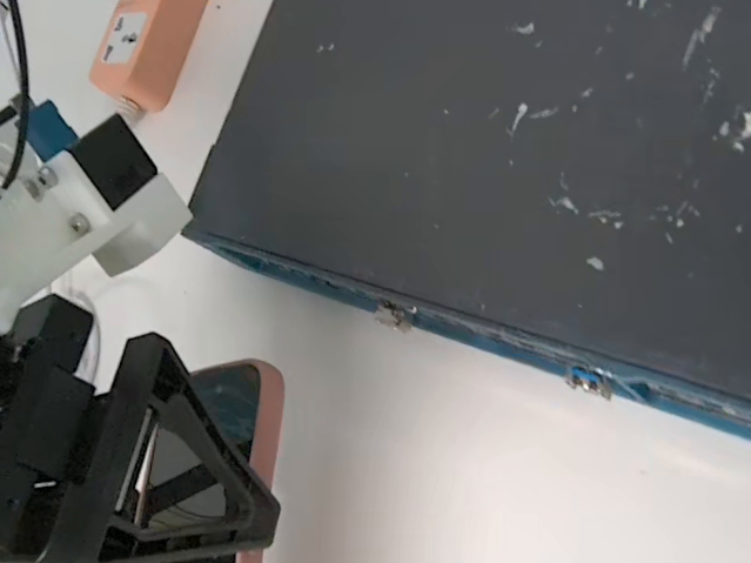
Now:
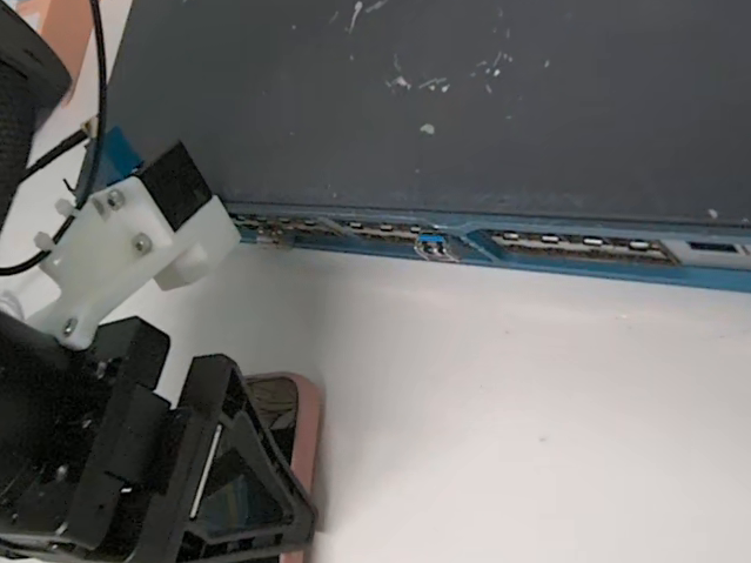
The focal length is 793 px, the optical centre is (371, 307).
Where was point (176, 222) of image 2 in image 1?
moved
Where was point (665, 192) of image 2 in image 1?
out of view
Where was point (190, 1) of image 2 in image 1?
[327, 52]
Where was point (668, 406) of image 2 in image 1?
out of view
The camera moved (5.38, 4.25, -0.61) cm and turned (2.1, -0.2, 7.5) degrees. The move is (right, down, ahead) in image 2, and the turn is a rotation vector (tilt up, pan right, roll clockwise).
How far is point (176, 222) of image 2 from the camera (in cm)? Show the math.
Same point in image 1: it moved, so can't triangulate
Estimated depth: about 26.1 cm
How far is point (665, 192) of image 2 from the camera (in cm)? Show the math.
Same point in image 1: out of view, so can't triangulate
Estimated depth: about 21.0 cm
